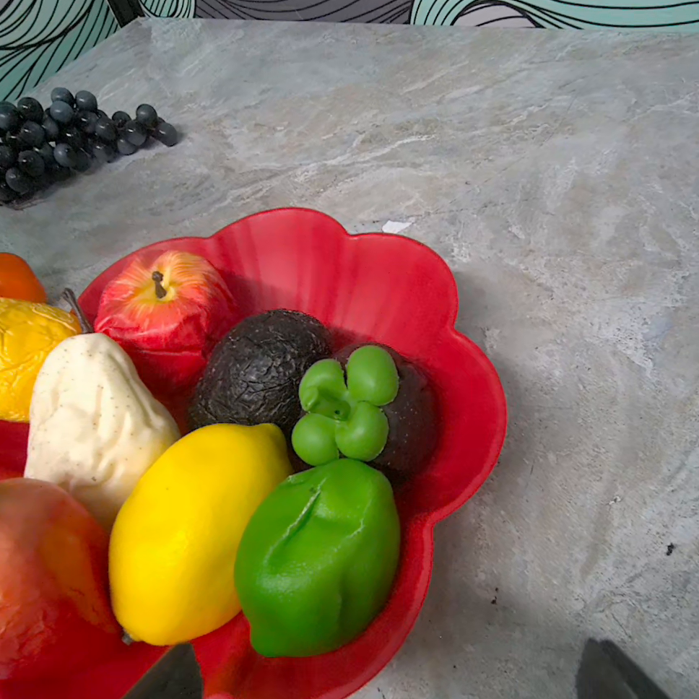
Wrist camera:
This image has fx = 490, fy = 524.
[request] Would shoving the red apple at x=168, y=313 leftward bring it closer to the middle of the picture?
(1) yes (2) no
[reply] 2
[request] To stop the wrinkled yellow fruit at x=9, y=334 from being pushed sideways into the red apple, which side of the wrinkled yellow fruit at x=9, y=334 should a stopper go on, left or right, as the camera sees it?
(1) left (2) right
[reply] 2
